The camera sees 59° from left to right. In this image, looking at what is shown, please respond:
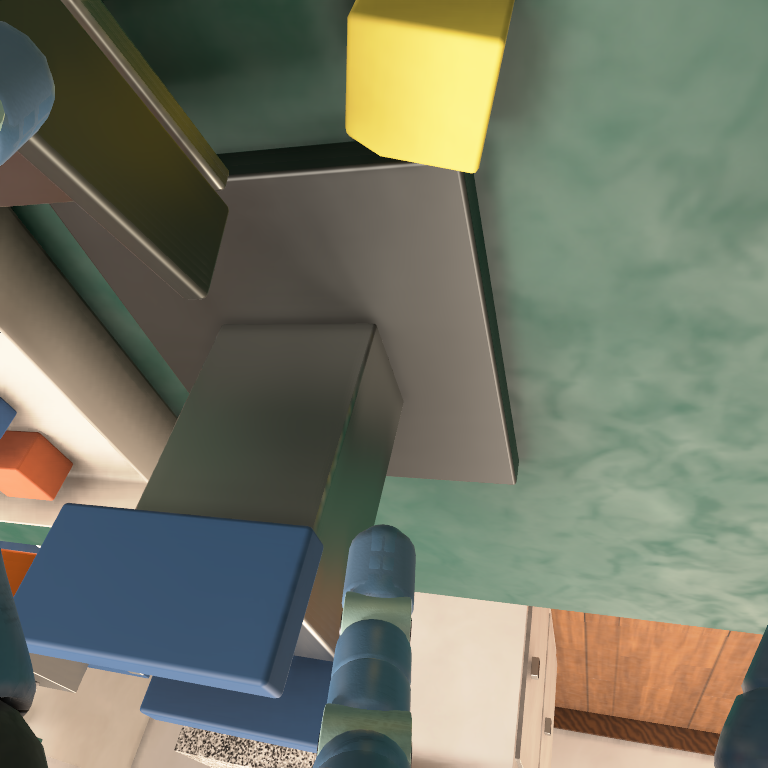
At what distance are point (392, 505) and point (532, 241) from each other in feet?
0.872

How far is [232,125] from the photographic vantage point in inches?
10.27

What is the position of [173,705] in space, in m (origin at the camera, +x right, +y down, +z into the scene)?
(-0.090, 0.137, 0.291)

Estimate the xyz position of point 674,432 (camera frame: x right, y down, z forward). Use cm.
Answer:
(15.1, 2.5, 35.4)

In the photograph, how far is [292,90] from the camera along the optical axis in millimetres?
244

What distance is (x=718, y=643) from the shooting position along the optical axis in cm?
265.9

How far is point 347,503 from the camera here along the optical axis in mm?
276

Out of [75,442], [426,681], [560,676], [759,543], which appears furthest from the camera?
[560,676]

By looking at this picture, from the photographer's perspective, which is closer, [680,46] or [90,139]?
[90,139]

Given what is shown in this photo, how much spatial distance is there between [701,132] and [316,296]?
161 mm

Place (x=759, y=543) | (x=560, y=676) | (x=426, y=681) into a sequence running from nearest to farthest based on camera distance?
(x=759, y=543) → (x=426, y=681) → (x=560, y=676)

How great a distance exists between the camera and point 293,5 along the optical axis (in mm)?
219

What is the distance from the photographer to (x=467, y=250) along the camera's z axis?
26.2cm

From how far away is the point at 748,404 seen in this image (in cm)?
32.5

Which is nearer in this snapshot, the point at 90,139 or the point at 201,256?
the point at 90,139

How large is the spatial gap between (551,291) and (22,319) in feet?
0.818

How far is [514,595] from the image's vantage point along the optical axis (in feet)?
1.896

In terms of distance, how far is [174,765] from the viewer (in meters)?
4.235

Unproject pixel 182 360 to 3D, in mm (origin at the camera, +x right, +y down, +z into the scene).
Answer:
(-108, -13, 365)

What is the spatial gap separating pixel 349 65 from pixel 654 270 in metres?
0.148

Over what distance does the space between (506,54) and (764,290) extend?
0.461ft

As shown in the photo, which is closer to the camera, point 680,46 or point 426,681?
point 680,46

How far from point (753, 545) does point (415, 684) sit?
5.167 feet
